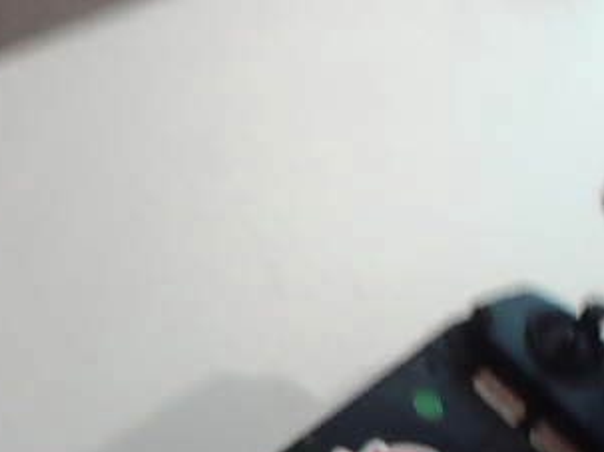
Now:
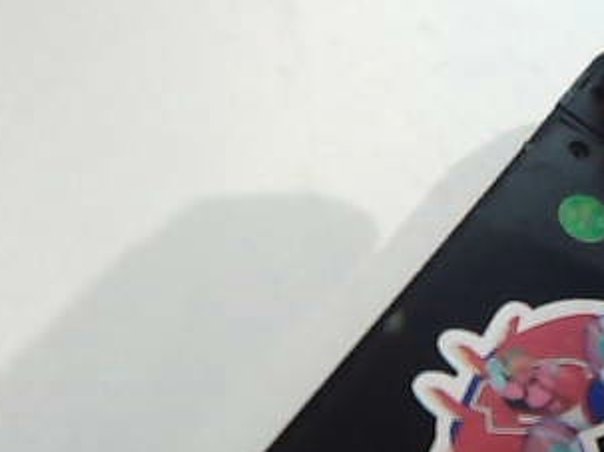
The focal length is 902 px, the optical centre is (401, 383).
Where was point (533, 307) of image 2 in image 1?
[388, 443]
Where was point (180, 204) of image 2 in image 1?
[191, 362]
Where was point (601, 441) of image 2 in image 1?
out of view
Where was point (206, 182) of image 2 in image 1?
[208, 352]
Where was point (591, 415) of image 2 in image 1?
out of view
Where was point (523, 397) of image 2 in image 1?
out of view
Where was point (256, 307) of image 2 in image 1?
[226, 429]
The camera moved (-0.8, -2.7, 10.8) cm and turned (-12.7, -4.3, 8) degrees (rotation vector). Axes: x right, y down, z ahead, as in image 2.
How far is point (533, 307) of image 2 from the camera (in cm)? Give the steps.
Same point in image 1: (388, 443)
Lens distortion: small
Corrected for the turn = (388, 443) rotated by (12.7, 4.3, -8) degrees = (450, 239)
Disparity in x = 450 − 533 = -83 px
Pixels from centre = 450 − 401 = 49 px
Depth = (focal length × move right − pixels from centre × move ahead) / disparity = (902 × (-0.8) − 49 × 10.8) / (-83) = (-721.6 − 529.2) / (-83) = -1250.8 / (-83) = 15.1 cm
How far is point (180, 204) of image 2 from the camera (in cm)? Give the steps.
Same point in image 1: (191, 362)
Lens distortion: small
Corrected for the turn = (191, 362) rotated by (12.7, 4.3, -8) degrees = (242, 186)
Disparity in x = 242 − 180 = 62 px
Pixels from centre = 242 − 401 = -159 px
Depth = (focal length × move right − pixels from centre × move ahead) / disparity = (902 × (-0.8) − (-159) × 10.8) / 62 = (-721.6 − (-1717.2)) / 62 = 995.6 / 62 = 16.1 cm
